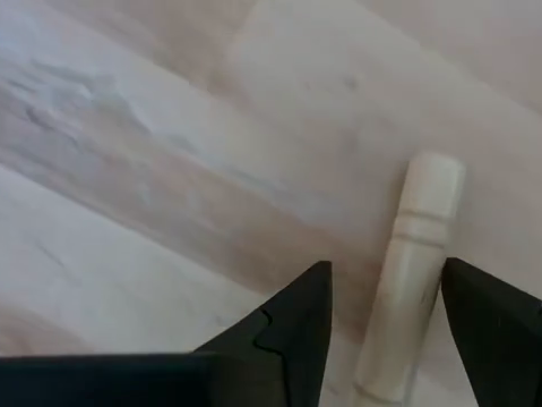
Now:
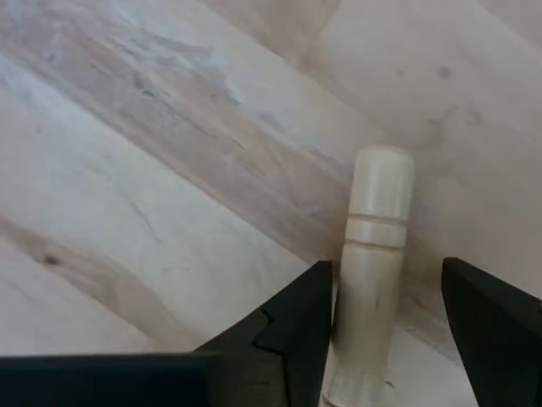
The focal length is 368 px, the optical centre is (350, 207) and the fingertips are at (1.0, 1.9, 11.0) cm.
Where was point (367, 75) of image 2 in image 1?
[276, 91]
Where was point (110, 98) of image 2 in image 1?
[3, 136]
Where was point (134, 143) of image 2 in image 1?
[37, 182]
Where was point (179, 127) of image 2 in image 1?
[85, 160]
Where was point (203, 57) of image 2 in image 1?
[103, 86]
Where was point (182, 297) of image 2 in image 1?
[108, 336]
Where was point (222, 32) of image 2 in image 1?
[122, 59]
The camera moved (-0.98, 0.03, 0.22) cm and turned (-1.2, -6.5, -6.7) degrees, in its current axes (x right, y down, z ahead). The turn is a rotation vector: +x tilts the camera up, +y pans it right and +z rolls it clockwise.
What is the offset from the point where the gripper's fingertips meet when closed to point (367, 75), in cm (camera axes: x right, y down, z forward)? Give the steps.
Match in image 1: (276, 91)
Lens distortion: small
With the camera's turn undone = (276, 91) rotated by (1.2, 6.5, 6.7) degrees = (332, 79)
Disparity in x = 332 − 367 = -35 px
Pixels from centre = 332 − 350 = -18 px
Depth = (focal length × move right − pixels from centre × move ahead) ÷ disparity = (368 × (-0.98) − (-18) × 0.22) ÷ (-35) = (-360.64 − (-3.96)) ÷ (-35) = -356.68 ÷ (-35) = 10.2 cm
Right of the camera = (x − centre x) × depth ÷ focal length = (367 − 350) × 10.2 ÷ 368 = 0.5 cm
Down from the camera = (y − centre y) × depth ÷ focal length = (75 − 207) × 10.2 ÷ 368 = -3.7 cm
Offset = (right, down, depth) − fingertips = (0.5, -3.7, 10.2) − (1.0, 1.9, 11.0) = (-0.5, -5.6, -0.8) cm
Between the fingers? no
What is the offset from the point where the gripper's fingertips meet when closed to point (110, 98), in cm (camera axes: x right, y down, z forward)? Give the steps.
Match in image 1: (3, 136)
Lens distortion: small
With the camera's turn undone = (3, 136) rotated by (1.2, 6.5, 6.7) degrees = (83, 100)
Disparity in x = 83 − 110 = -27 px
Pixels from centre = 83 − 350 = -267 px
Depth = (focal length × move right − pixels from centre × move ahead) ÷ disparity = (368 × (-0.98) − (-267) × 0.22) ÷ (-27) = (-360.64 − (-58.74)) ÷ (-27) = -301.9 ÷ (-27) = 11.2 cm
Right of the camera = (x − centre x) × depth ÷ focal length = (110 − 350) × 11.2 ÷ 368 = -7.3 cm
Down from the camera = (y − centre y) × depth ÷ focal length = (98 − 207) × 11.2 ÷ 368 = -3.3 cm
Offset = (right, down, depth) − fingertips = (-7.3, -3.3, 11.2) − (1.0, 1.9, 11.0) = (-8.3, -5.2, 0.2) cm
Between the fingers? no
